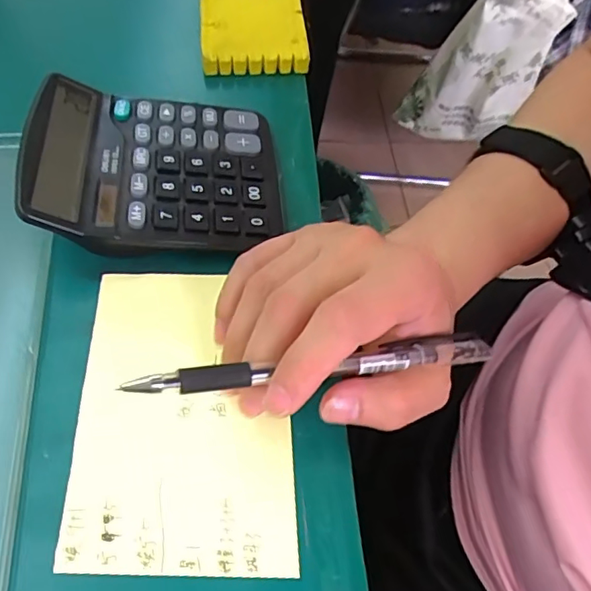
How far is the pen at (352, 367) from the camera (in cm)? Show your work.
Opposite edges: (118, 387), (489, 346)
Actual span across the line of sight ≈ 15.7 cm
Span in pixels = √((489 - 118)² + (387 - 346)²) = 373 px
Focal length ≈ 520 px
Depth = focal length · actual span / span in pixels = 520 · 15.7 / 373 = 21.9 cm
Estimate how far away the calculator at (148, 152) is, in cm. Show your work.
Opposite edges: (18, 154), (281, 203)
Actual span across the line of sight ≈ 15.9 cm
Span in pixels = √((281 - 18)² + (203 - 154)²) = 268 px
Depth = focal length · actual span / span in pixels = 520 · 15.9 / 268 = 30.9 cm
